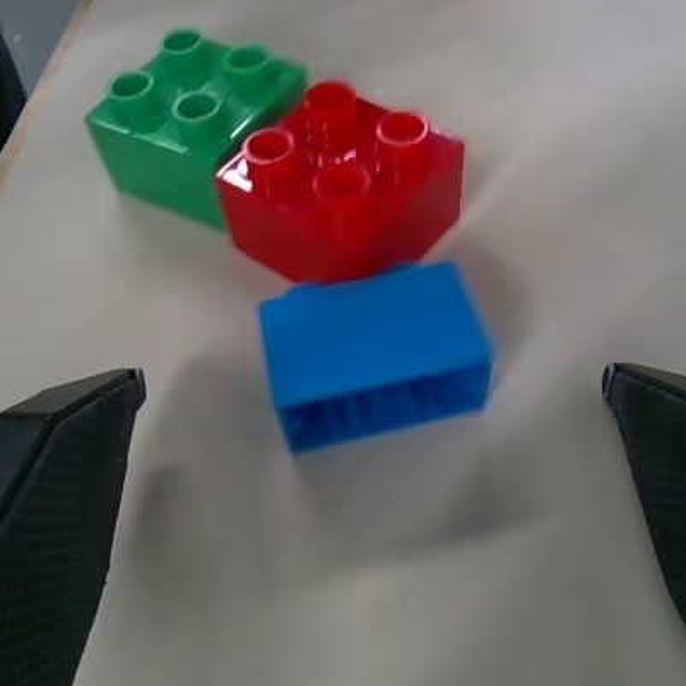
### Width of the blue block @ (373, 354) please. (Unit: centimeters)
Roughly 3.1 centimetres.

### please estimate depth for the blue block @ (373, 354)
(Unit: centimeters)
Roughly 9.5 centimetres.

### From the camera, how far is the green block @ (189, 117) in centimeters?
Roughly 12.2 centimetres.

